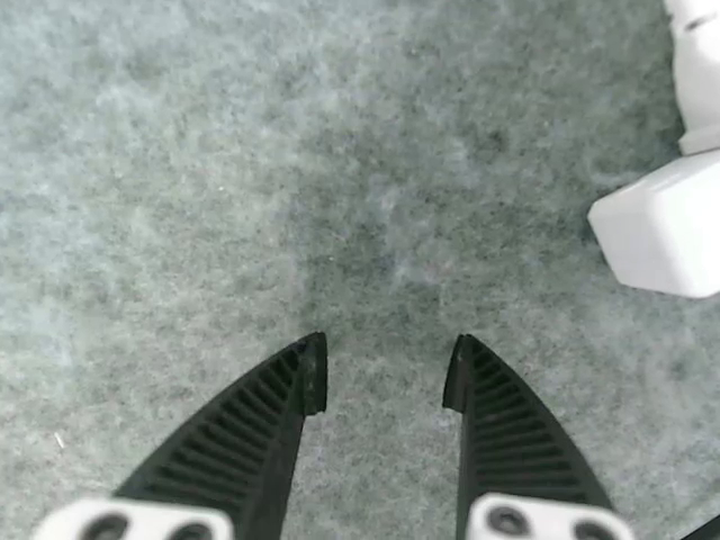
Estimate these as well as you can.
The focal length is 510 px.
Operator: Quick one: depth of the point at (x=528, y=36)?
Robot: I'd say 11.1 centimeters.
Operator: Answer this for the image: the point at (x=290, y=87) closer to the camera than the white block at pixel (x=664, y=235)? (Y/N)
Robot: N.
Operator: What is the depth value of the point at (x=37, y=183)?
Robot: I'd say 11.9 centimeters.
